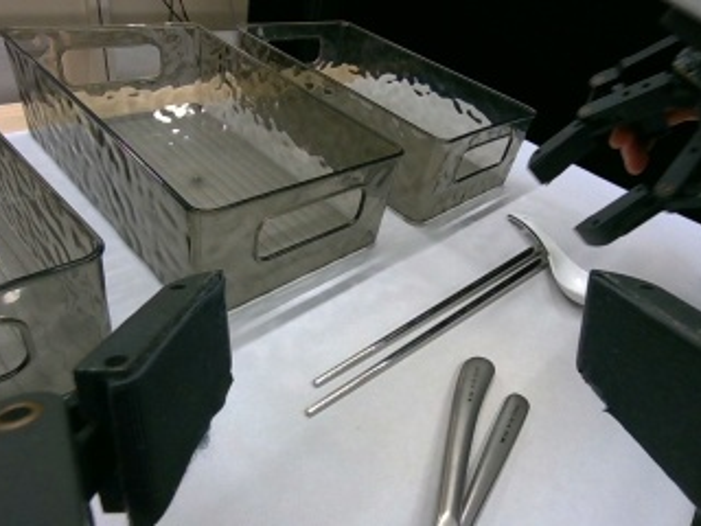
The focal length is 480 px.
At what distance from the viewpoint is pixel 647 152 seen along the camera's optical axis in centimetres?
28.6

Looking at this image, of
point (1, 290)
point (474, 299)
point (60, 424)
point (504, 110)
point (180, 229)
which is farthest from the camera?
point (504, 110)

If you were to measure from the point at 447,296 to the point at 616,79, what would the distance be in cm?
16.8

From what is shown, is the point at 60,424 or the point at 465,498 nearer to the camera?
the point at 60,424

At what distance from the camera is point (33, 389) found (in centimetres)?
20.0

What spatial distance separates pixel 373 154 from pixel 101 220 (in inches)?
7.32

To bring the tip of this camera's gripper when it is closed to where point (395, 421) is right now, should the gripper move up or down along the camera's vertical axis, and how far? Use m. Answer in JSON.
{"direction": "down", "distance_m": 0.074}

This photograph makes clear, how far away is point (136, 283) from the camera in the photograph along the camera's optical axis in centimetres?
28.0

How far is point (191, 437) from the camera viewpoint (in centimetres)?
8.0

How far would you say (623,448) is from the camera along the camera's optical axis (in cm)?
25.3

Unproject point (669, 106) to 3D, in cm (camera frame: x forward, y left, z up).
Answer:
(25.3, -17.6, 8.6)

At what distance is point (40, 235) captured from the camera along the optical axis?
247mm

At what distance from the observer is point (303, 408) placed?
0.237 metres

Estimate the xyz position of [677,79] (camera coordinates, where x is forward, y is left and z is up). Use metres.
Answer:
(0.244, -0.175, 0.097)

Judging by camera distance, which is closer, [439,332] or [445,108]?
[439,332]

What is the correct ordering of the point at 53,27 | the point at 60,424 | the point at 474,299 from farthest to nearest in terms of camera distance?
the point at 53,27, the point at 474,299, the point at 60,424

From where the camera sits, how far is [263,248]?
0.320m

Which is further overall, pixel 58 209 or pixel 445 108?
pixel 445 108

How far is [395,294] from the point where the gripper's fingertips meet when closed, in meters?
0.204

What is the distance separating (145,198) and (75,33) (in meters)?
0.212

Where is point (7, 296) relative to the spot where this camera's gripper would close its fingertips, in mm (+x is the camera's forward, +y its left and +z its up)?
(57, 134, -5)

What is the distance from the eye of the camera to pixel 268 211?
24.7cm

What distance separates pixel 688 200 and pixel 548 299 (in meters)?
0.122

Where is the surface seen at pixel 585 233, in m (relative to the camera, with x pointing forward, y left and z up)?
(0.262, -0.133, 0.017)

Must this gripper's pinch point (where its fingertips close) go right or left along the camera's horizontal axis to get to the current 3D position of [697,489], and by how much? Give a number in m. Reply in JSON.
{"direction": "right", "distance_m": 0.037}

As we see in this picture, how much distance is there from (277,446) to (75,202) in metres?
0.225

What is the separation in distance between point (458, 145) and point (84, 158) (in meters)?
0.256
